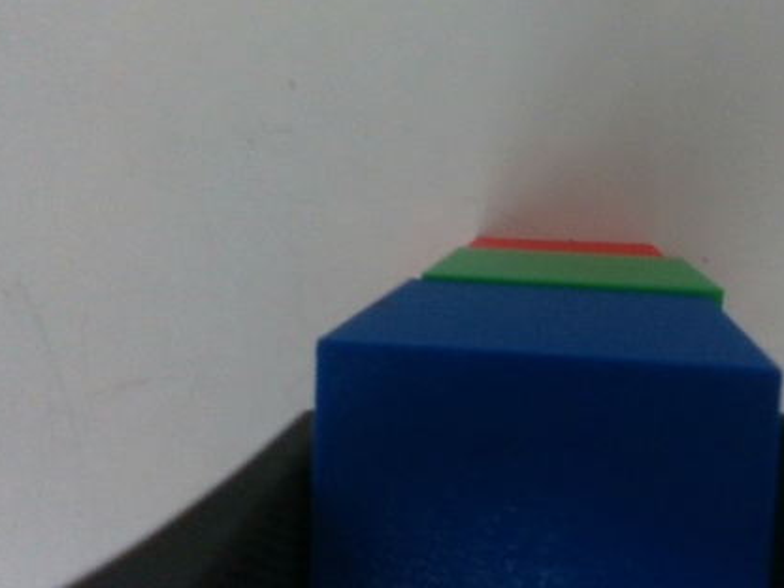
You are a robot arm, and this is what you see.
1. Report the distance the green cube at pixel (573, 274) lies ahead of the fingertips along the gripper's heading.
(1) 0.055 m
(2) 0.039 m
1
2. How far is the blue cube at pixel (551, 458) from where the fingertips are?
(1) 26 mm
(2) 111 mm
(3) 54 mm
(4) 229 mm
1
